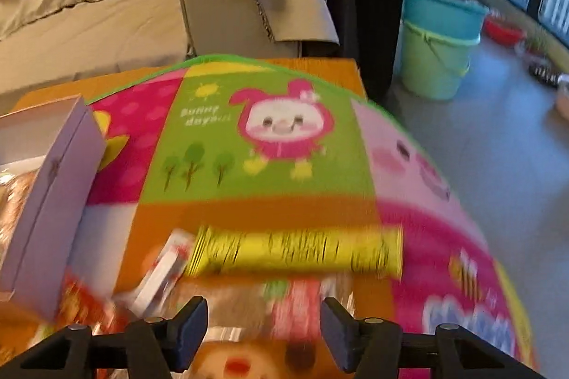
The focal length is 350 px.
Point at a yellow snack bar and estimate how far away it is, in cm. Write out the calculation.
Position in the image: (369, 249)
Edge pixels: (192, 249), (401, 252)
Size in pixels = √((401 − 192)² + (252 − 249)²) = 209 px
Physical size ≈ 14.8 cm
Depth = focal length × physical size ÷ size in pixels = 350 × 14.8 ÷ 209 = 24.8 cm
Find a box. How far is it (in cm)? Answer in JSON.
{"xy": [57, 138], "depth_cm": 24.6}
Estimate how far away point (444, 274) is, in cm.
23.1
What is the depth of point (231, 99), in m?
0.344
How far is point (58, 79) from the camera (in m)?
0.699
